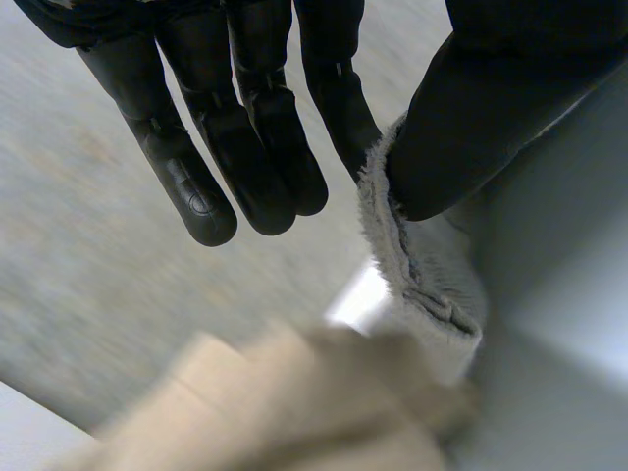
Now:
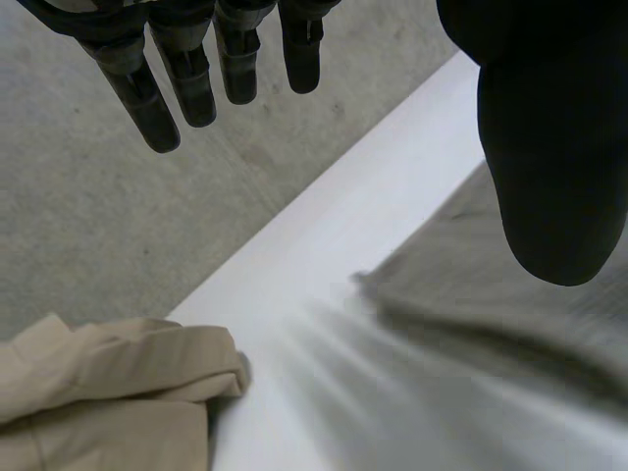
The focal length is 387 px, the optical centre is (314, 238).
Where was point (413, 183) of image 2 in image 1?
out of view
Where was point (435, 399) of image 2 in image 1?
out of view
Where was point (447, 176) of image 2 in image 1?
out of view
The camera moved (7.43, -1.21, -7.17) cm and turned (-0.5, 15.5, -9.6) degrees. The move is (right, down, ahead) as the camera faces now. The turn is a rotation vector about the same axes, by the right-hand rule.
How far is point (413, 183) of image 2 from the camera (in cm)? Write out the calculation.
Match in image 1: out of view, so can't triangulate
Depth ≈ 43.1 cm
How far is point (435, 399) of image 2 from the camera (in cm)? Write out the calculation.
Match in image 1: out of view, so can't triangulate
Depth ≈ 21.0 cm
